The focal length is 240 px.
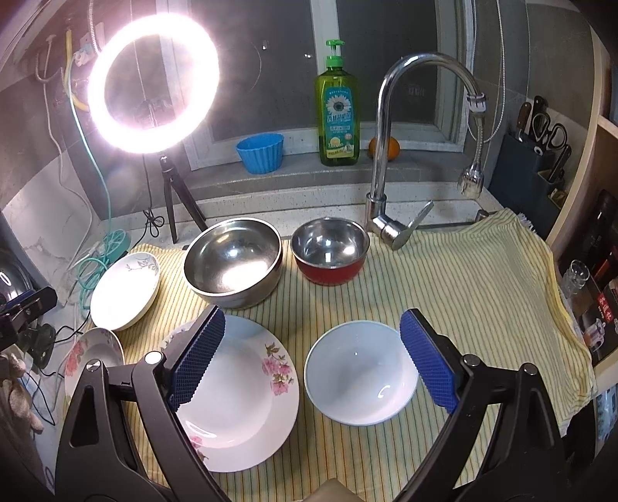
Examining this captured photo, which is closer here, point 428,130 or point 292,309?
point 292,309

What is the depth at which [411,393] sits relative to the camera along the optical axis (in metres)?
0.17

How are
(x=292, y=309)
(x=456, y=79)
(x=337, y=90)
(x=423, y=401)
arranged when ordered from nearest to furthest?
(x=423, y=401)
(x=292, y=309)
(x=337, y=90)
(x=456, y=79)

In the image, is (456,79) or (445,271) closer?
(445,271)

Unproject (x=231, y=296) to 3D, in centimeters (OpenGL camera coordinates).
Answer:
(-9.1, -6.1, -26.3)

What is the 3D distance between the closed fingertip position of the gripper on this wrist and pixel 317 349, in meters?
0.12

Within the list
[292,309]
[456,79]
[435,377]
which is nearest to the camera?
[435,377]

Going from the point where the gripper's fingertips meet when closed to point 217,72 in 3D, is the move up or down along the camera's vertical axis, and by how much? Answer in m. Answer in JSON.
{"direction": "up", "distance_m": 0.312}

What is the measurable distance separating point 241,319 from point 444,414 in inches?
11.08

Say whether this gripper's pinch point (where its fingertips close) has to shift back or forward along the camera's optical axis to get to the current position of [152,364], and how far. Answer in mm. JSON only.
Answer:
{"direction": "back", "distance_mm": 69}

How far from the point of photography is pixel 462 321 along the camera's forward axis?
10.80 inches

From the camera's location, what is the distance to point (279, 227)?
0.51 metres

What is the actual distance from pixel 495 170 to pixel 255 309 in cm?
66.3

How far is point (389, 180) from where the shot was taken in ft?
1.70

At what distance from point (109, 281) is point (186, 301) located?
0.698ft

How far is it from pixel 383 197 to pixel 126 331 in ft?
1.62

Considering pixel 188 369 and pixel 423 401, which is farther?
pixel 423 401

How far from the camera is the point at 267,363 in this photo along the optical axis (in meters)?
0.25

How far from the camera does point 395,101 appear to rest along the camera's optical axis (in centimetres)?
54.0

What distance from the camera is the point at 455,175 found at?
503 millimetres

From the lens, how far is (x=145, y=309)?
306 millimetres

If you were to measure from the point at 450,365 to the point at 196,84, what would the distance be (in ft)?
1.47

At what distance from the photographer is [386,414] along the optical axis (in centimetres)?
16.9

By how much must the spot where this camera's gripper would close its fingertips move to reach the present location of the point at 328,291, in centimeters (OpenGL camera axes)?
(2.5, -3.1, -21.0)

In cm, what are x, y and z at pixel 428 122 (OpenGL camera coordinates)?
(35.2, 36.5, -58.0)

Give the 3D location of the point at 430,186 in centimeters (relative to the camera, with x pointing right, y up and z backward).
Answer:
(29.3, 14.3, -51.8)

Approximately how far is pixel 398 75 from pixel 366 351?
341 millimetres
